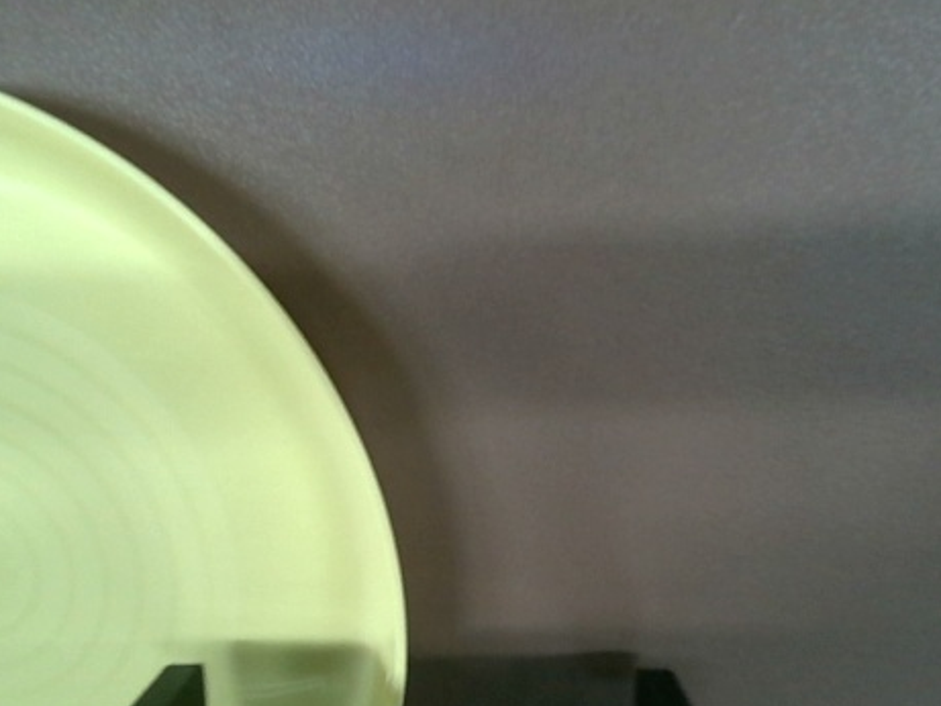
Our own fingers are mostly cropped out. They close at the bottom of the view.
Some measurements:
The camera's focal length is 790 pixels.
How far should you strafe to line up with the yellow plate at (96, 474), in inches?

2.3 inches left

